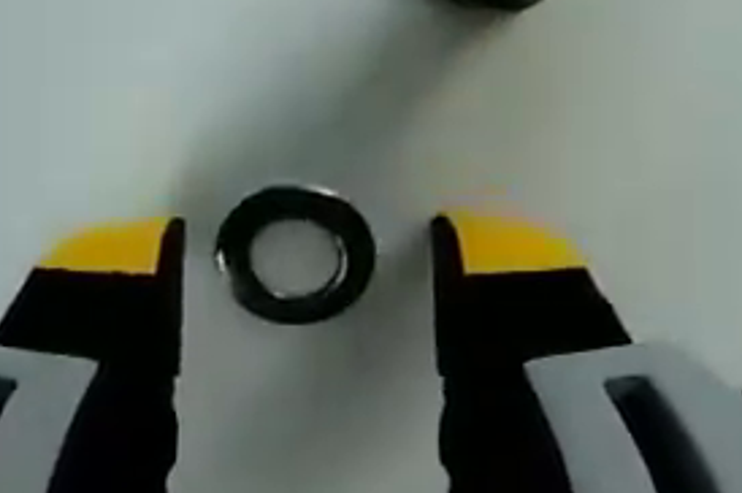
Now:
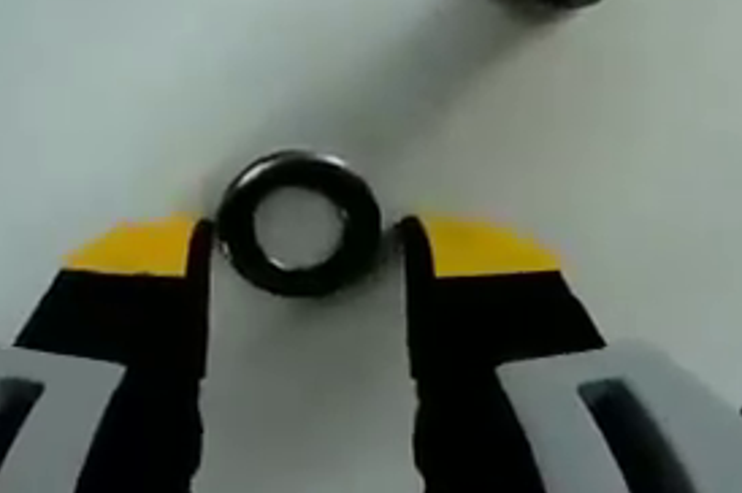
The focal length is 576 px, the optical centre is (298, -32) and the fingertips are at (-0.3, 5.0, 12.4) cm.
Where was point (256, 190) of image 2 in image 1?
[249, 225]
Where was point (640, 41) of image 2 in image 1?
[606, 25]
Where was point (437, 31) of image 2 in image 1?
[393, 46]
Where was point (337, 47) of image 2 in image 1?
[298, 73]
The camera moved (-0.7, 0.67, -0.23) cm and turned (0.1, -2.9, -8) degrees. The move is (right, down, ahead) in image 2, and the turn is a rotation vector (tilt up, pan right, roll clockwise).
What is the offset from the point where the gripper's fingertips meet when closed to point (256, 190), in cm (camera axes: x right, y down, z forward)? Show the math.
In image 1: (249, 225)
Lens distortion: too large to triangulate
Depth by eye ≈ 12.3 cm
Right of the camera ≈ -0.9 cm
Down from the camera ≈ 5.0 cm
Offset = (right, down, depth) − fingertips = (-0.9, 5.0, 12.3) − (-0.3, 5.0, 12.4) = (-0.6, 0.0, -0.1) cm
Would closing now pinch that exact spot? yes
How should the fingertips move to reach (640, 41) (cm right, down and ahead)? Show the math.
In image 1: (606, 25)
Lens distortion: large, but it mostly cancels out here
With the camera's turn undone = (606, 25) rotated by (-0.1, 2.9, 8) degrees = (633, 73)
Shift in y = 73 − 41 = 32 px
Pixels from centre = 73 − (-32) = 105 px
Depth = (focal length × move down − pixels from centre × move ahead) / shift = (576 × 0.67 − 105 × (-0.23)) / 32 = (385.92 − (-24.15)) / 32 = 410.07 / 32 = 12.8 cm
Right of the camera ≈ 8.8 cm
Down from the camera ≈ 1.9 cm
Offset = (right, down, depth) − fingertips = (8.8, 1.9, 12.8) − (-0.3, 5.0, 12.4) = (9.1, -3.1, 0.4) cm
Would closing now pinch that exact spot? no
